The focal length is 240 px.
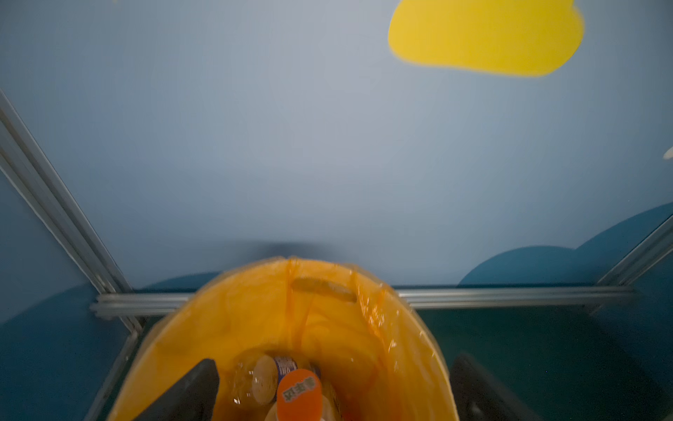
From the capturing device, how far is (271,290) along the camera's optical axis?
0.260 meters

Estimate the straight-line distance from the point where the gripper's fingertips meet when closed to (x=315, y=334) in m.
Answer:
0.216

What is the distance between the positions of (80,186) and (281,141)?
29.7cm

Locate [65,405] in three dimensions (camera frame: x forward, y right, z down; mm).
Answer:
(363, -415, 258)

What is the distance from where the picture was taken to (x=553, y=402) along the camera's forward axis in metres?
0.474

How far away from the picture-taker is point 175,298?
46.2cm

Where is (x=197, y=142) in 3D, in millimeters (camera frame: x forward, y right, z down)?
(322, -184, -107)

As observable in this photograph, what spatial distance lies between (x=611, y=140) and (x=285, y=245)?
0.544 meters

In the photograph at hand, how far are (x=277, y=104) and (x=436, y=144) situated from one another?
23.3 cm

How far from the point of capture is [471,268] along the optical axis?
1.654 ft

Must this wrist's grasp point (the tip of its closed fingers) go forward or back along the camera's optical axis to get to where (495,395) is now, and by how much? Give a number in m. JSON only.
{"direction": "back", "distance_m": 0.028}

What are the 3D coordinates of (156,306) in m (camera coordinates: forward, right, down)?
(0.459, -0.342, 0.144)

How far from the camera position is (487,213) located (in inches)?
16.73

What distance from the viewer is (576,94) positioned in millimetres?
320

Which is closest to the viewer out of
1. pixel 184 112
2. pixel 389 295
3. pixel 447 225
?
pixel 389 295

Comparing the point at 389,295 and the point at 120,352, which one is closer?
the point at 389,295

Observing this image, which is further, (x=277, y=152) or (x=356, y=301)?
(x=277, y=152)

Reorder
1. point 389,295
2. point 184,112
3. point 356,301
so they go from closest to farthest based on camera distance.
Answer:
point 389,295
point 356,301
point 184,112

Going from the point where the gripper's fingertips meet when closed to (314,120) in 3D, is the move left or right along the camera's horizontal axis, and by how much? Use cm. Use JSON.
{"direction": "left", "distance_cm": 2.4}

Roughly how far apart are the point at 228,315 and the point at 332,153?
23.8cm

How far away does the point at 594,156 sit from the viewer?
0.374 metres

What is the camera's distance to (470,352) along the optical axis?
0.547m

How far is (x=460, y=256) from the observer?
48.3 centimetres

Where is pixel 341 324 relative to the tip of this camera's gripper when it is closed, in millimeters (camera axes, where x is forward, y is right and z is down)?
(183, 11, 58)

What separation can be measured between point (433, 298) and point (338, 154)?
382 millimetres

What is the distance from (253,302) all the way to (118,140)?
27.1cm

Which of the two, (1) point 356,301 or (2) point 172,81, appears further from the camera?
(2) point 172,81
